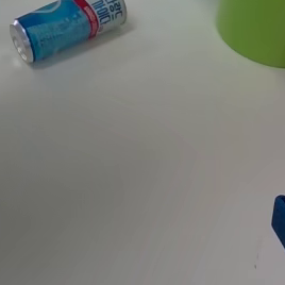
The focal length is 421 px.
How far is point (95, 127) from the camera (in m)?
0.418
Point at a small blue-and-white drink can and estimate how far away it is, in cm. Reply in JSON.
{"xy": [68, 26], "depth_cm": 46.5}
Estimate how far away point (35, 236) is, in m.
0.340
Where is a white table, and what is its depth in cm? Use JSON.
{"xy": [131, 198], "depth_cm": 36.6}
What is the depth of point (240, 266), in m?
0.327
